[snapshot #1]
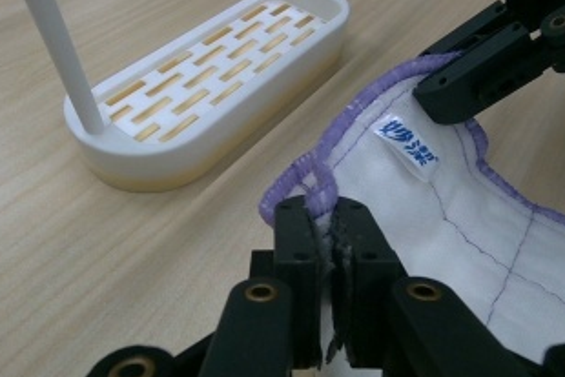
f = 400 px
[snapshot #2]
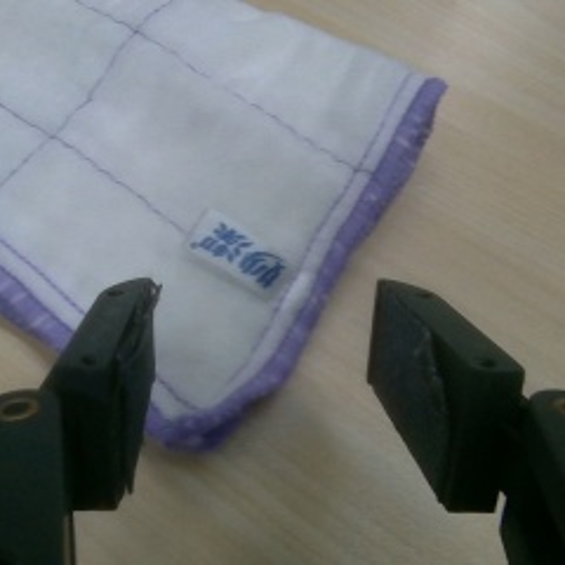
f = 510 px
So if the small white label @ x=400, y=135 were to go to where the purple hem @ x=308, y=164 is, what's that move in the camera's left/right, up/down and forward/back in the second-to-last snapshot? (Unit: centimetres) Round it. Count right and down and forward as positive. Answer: (-3, 1, -1)
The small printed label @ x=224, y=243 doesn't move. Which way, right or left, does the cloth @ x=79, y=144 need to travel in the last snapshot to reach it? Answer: right
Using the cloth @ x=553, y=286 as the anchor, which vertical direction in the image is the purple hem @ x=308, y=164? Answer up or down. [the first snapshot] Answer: up
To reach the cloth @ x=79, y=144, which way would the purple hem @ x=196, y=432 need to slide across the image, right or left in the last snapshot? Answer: left
